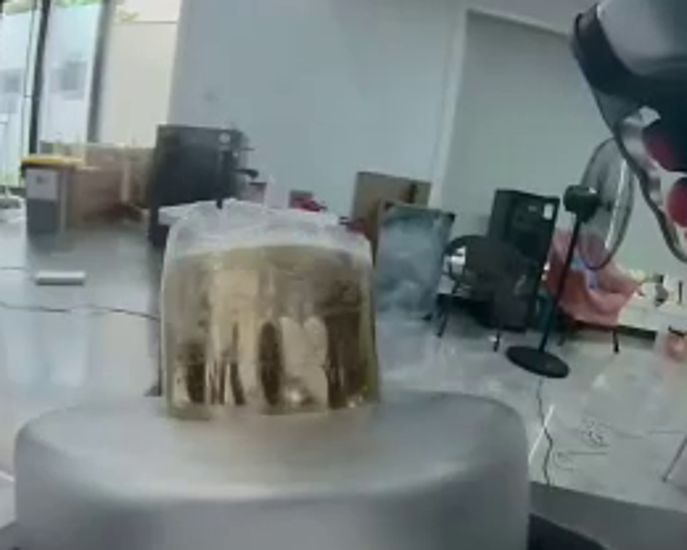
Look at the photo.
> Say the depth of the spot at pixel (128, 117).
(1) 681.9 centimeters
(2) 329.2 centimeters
2
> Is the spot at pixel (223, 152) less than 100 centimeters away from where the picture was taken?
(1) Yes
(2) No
2
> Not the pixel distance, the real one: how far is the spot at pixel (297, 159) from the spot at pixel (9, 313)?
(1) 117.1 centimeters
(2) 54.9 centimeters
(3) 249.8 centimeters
3
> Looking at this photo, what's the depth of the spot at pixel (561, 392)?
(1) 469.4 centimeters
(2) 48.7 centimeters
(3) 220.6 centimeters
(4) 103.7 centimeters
3
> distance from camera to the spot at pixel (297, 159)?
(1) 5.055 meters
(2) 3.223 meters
2
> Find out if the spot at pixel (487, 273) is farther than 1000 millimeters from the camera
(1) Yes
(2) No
1
